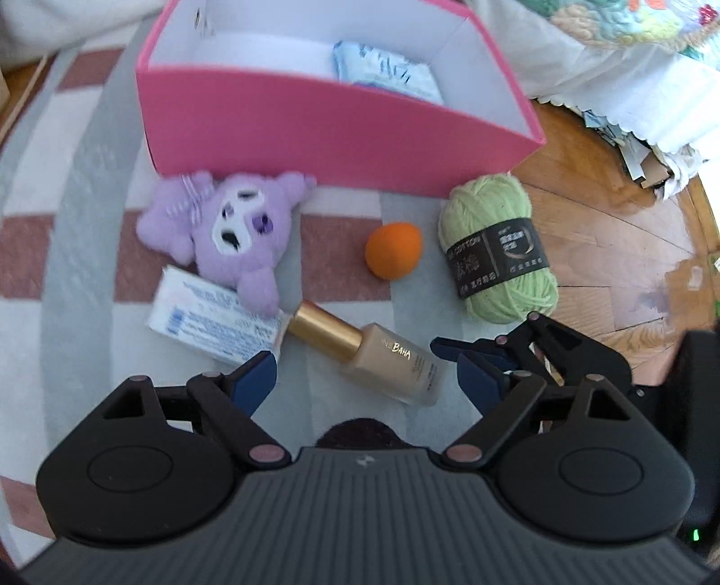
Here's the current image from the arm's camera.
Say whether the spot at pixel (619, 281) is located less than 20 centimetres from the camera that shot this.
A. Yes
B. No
B.
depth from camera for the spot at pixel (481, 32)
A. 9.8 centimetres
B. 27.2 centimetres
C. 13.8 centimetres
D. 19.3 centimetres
B.
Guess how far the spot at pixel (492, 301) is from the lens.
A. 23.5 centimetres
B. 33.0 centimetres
A.
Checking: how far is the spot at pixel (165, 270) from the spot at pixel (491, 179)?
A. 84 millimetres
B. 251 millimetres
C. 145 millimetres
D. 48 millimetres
B.
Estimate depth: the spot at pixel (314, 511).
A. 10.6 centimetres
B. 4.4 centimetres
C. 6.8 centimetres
B.
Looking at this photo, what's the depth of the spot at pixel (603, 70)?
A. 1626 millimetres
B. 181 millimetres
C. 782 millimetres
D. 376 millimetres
D.
